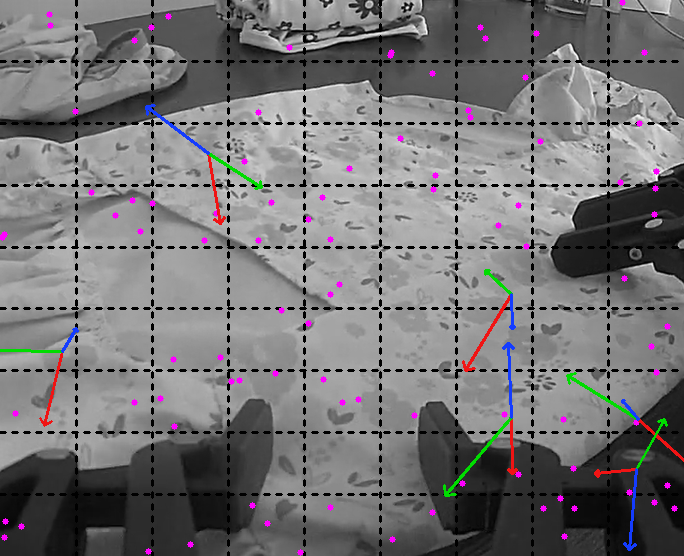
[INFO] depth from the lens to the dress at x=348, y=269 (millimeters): 242
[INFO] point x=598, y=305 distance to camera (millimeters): 221
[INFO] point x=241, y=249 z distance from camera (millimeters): 249
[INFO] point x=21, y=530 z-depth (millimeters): 67
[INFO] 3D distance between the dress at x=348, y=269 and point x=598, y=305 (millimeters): 99
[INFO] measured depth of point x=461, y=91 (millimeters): 439
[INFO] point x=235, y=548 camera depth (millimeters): 132
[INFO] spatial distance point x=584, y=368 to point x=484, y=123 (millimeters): 217
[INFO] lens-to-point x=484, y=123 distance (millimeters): 370
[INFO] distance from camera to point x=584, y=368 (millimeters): 194
